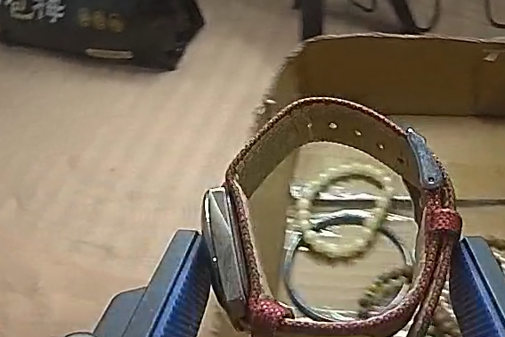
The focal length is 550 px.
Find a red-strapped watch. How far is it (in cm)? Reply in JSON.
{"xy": [337, 120], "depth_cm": 13.2}
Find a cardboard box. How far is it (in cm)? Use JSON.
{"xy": [490, 104], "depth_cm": 36.8}
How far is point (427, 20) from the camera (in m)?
0.473
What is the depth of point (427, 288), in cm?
10.5
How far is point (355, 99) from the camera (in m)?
0.378
